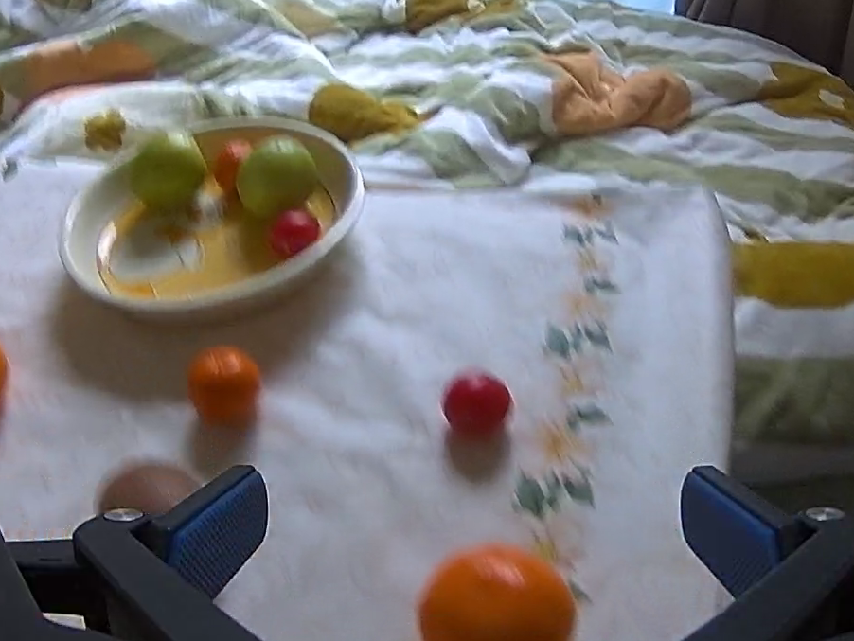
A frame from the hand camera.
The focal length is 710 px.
- If a loop walks image rows from top to bottom, which of the small orange fruit at (224, 377) or the green apple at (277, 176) does it hit first?
- the green apple
- Suppose two copies of the green apple slid sideways at the same speed in opposite directions. Which way, left or right, is the one that exits the photo last going?
- right
- Hit the green apple sideways toward the farthest side edge of the frame. Which way is that, left or right?
- right
